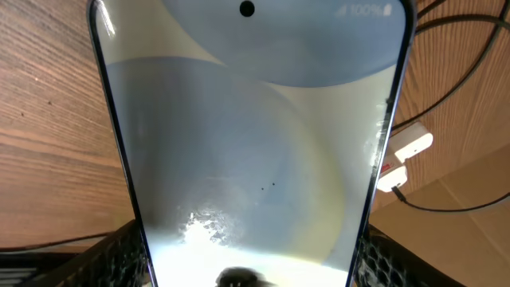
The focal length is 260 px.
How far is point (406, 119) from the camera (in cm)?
36.3
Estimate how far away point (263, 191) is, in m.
0.08
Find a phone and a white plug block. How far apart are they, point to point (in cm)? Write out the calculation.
Phone: at (252, 84), depth ≈ 6.6 cm
White plug block: at (413, 139), depth ≈ 37.0 cm
Difference across the image ≈ 22.8 cm
Depth difference = 37.0 − 6.6 = 30.4 cm
Distance = √(difference across the image² + depth difference²) = √(22.8² + 30.4²) = 38.0 cm
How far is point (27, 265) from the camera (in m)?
0.32
